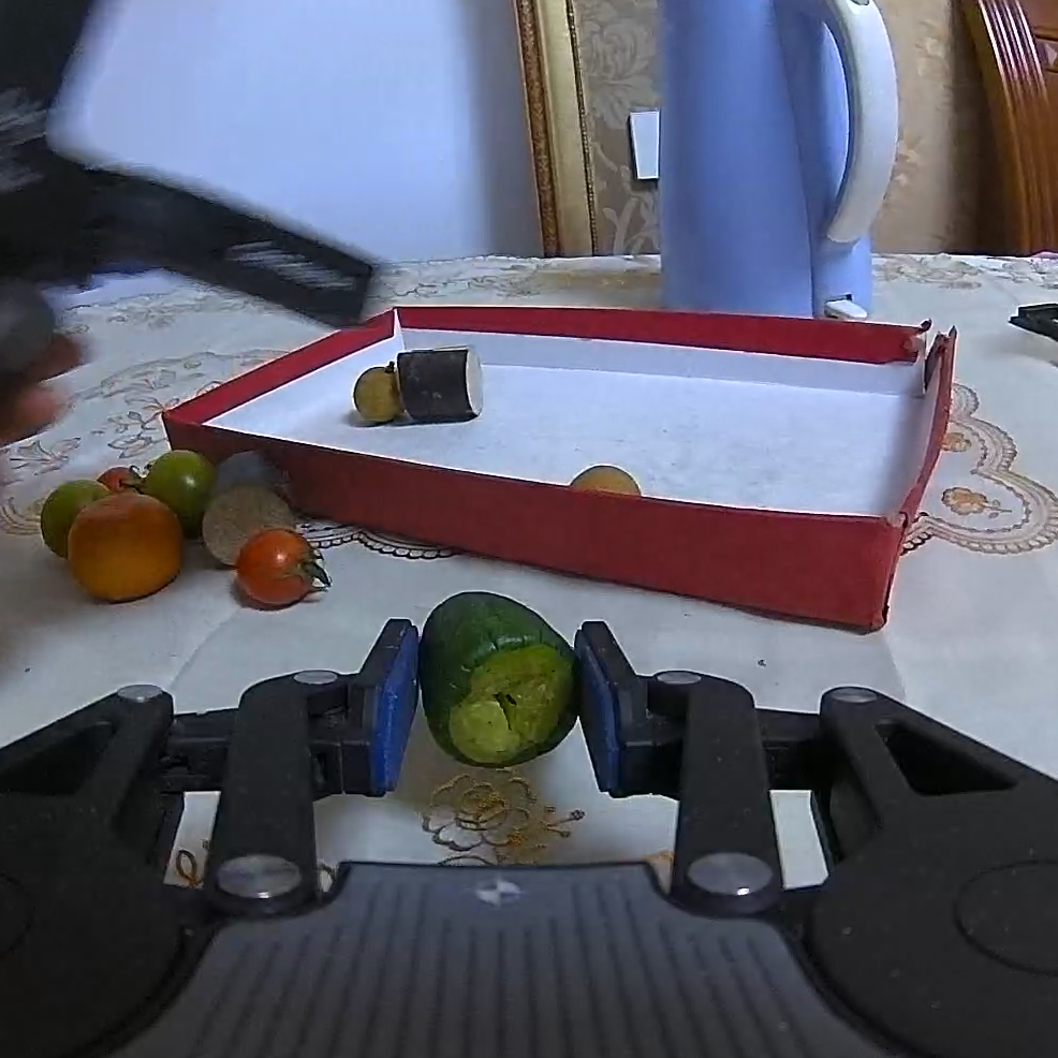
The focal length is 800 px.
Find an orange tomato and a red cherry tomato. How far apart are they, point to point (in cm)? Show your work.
Orange tomato: at (125, 546), depth ≈ 26.5 cm
Red cherry tomato: at (277, 568), depth ≈ 25.5 cm
Difference in the image plane ≈ 6.2 cm
Depth difference = 26.5 − 25.5 = 1.0 cm
Total distance = √(difference in the image plane² + depth difference²) = √(6.2² + 1.0²) = 6.3 cm
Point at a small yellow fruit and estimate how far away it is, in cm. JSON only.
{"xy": [379, 394], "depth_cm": 38.9}
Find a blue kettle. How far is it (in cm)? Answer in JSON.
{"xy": [768, 142], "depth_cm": 44.1}
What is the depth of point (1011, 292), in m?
0.524
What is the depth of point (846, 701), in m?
0.086
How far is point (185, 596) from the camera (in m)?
0.272
